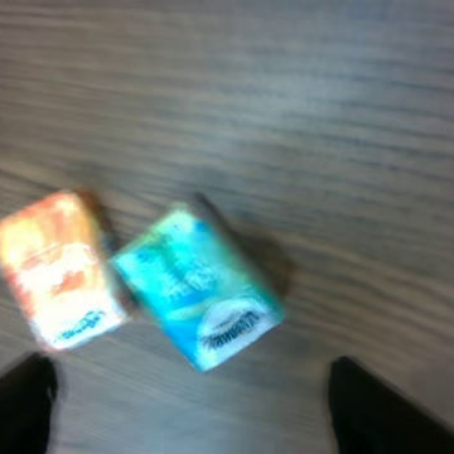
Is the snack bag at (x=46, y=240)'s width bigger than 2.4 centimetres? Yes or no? yes
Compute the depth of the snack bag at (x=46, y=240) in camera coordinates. around 20.4 centimetres
